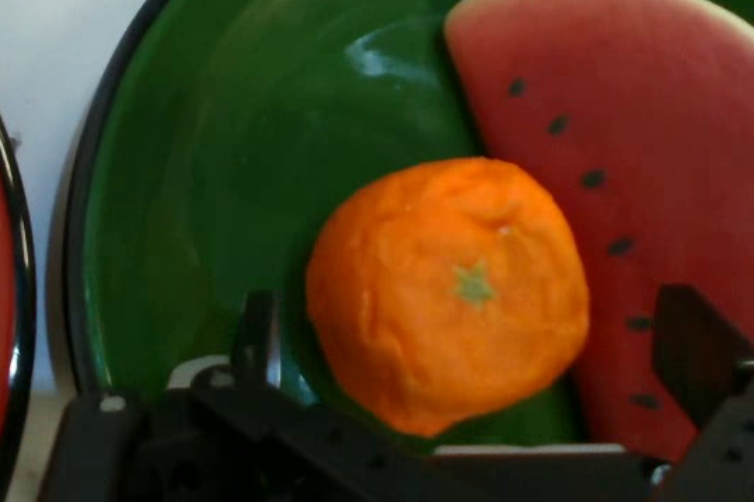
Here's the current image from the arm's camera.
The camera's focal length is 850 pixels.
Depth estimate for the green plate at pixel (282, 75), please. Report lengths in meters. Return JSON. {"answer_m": 0.234}
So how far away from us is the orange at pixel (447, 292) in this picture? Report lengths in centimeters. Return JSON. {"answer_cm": 17.9}
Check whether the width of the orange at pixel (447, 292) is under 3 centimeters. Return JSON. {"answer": false}
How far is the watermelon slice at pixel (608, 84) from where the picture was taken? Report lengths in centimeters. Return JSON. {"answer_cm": 22.0}
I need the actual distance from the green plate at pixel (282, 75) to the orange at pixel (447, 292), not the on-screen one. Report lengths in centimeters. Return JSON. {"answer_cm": 8.4}
